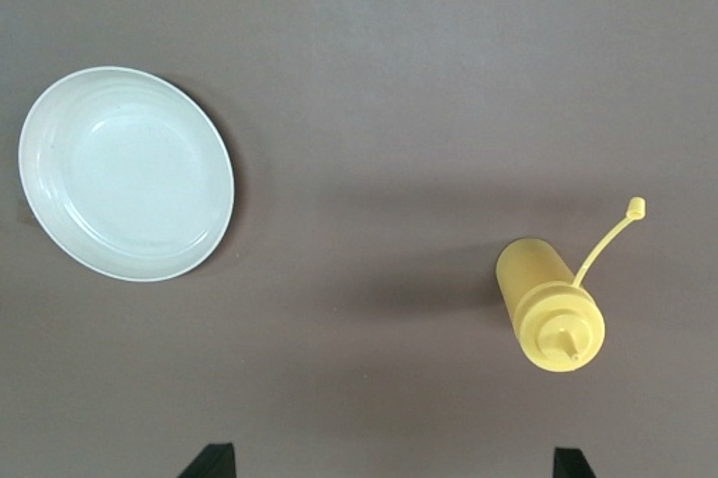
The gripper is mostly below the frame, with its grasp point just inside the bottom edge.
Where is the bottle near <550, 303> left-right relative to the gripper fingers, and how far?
right: 9.5 cm
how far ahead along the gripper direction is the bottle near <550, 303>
22.2 cm
